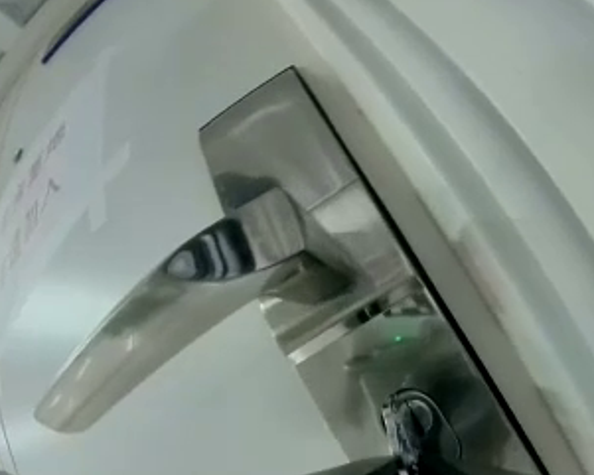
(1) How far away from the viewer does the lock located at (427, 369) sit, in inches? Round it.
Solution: It's roughly 4 inches from the lens.
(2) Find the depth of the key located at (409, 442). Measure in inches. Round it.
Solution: Its depth is about 4 inches.
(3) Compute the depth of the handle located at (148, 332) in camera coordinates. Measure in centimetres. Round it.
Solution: About 9 centimetres.
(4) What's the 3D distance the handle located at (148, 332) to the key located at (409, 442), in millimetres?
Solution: Just about 101 millimetres.
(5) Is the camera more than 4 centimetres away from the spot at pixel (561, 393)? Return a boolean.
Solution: True
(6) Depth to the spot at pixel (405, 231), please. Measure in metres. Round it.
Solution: Somewhere near 0.12 metres.
